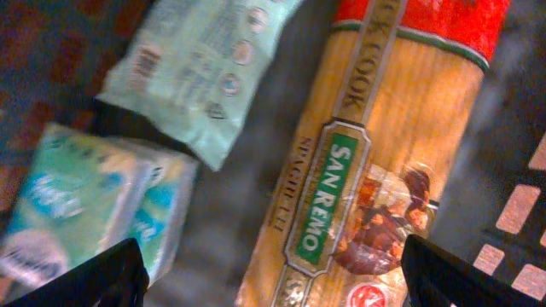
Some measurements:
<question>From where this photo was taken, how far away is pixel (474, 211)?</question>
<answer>~16.1 cm.</answer>
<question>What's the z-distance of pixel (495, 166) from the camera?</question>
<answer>~15.8 cm.</answer>
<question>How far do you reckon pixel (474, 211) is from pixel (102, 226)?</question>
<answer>~20.4 cm.</answer>
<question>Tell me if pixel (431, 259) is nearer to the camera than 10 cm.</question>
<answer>Yes.</answer>
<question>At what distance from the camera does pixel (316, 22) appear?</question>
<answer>~18.3 cm.</answer>
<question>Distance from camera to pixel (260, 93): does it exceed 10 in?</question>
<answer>No.</answer>
